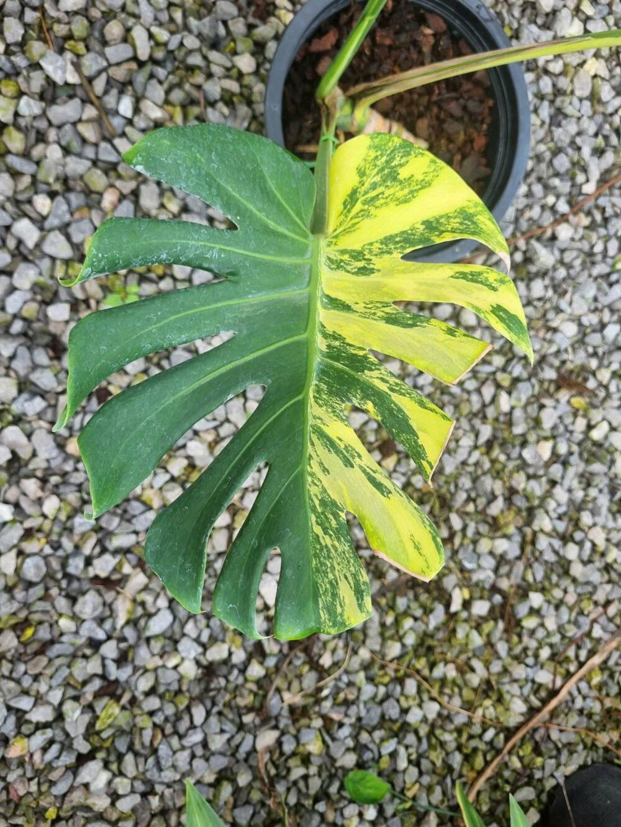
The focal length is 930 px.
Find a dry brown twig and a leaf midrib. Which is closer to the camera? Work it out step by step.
Dry brown twig: at (434, 692), depth ≈ 79.1 cm
Leaf midrib: at (310, 370), depth ≈ 54.9 cm
Compare the depths: 54.9 < 79.1
Answer: leaf midrib
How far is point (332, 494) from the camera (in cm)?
53.7
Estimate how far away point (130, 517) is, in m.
0.734
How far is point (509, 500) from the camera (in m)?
0.826
